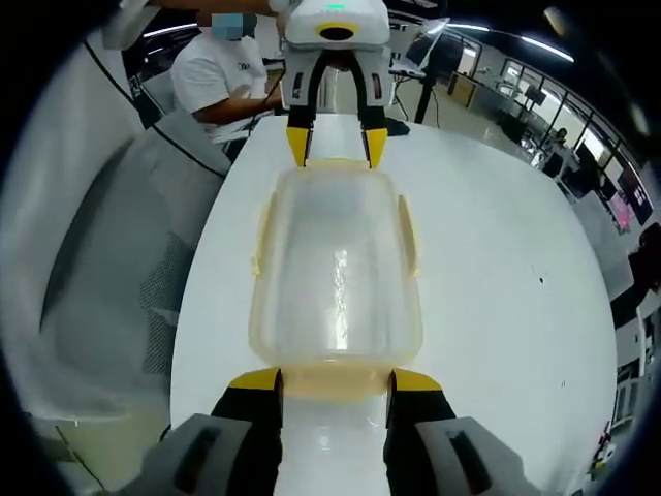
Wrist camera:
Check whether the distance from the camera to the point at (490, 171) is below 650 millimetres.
yes

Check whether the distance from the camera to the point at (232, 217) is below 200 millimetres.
no

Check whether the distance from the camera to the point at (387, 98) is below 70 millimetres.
no

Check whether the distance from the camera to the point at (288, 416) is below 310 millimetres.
yes

